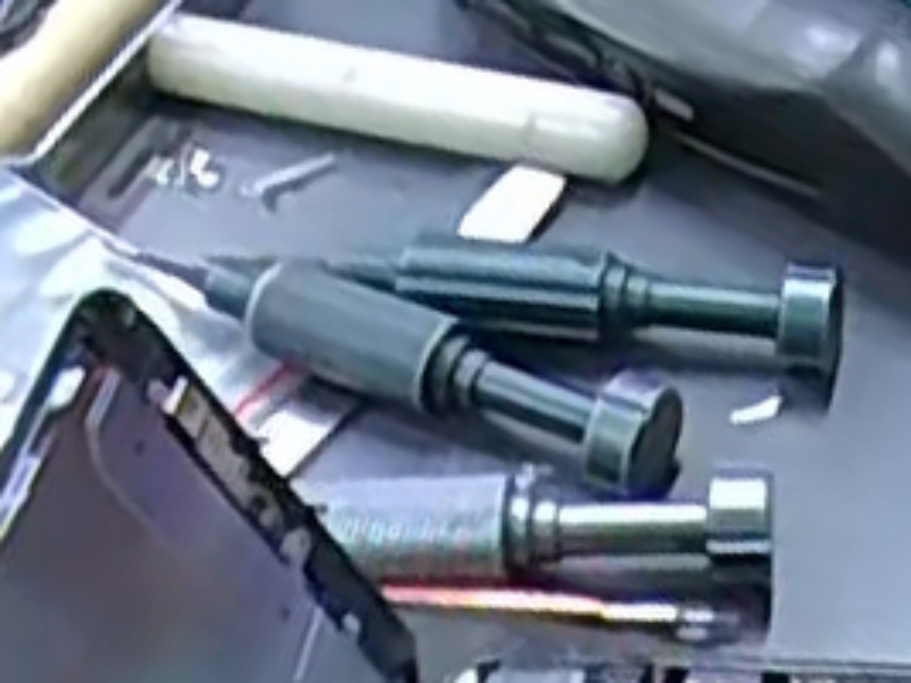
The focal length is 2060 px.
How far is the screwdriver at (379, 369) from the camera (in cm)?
33.2
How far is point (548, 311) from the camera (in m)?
0.333
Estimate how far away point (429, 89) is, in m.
0.377
